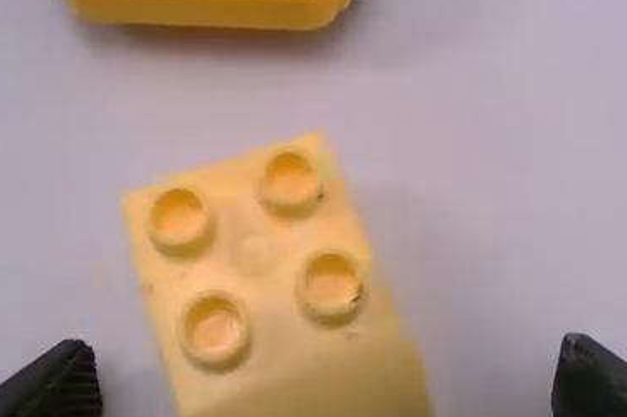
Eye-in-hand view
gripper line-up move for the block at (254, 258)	Left by 1.0 cm, then up by 1.8 cm
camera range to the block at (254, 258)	9.0 cm
